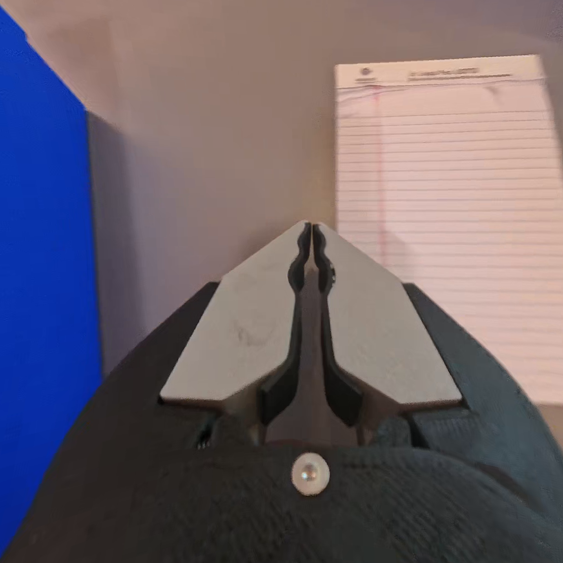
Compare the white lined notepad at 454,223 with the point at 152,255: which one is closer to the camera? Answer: The white lined notepad at 454,223 is the nearer one.
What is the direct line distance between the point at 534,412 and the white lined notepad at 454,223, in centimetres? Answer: They're about 13.1 cm apart.
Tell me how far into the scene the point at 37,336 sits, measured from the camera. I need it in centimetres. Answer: Maybe 14.7 cm.
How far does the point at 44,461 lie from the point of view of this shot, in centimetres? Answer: 13.9 cm or so.
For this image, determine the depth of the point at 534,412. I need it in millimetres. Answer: Depth: 60 mm.
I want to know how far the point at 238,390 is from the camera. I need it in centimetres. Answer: It's roughly 6.9 cm from the lens.
